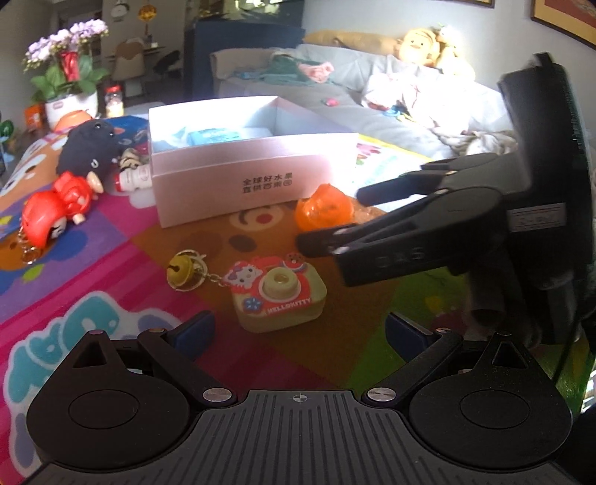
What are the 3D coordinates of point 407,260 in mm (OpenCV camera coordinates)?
(45, 6, 109)

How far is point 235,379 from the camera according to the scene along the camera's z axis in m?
0.13

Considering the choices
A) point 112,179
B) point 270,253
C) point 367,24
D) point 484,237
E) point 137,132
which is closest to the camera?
point 484,237

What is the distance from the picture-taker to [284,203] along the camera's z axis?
26.7cm

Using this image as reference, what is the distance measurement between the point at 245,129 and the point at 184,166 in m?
0.21

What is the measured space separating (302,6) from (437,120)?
1.93m

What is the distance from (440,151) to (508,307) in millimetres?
773

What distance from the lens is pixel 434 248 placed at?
0.10 metres

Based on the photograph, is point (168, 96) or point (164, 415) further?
point (168, 96)

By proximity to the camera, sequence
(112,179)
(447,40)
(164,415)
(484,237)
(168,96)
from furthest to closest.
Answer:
(168,96) > (447,40) > (112,179) > (484,237) > (164,415)

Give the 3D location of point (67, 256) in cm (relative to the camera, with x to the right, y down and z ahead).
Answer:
(-19.7, 0.9, 17.6)

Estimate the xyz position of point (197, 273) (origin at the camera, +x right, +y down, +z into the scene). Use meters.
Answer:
(-0.071, 0.019, 0.187)

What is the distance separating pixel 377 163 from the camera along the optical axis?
0.37m

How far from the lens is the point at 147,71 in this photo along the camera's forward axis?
117.30 inches

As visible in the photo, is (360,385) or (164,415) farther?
(360,385)

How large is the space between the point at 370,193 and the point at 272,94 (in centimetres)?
124.5

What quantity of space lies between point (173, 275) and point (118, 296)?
0.147 feet

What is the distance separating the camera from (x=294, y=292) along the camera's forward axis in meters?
0.15

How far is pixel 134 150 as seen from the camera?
0.948 feet

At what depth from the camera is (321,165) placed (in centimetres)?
26.2

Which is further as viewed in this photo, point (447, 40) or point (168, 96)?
point (168, 96)

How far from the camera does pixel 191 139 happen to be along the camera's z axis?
0.898 feet

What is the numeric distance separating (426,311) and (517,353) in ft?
0.39
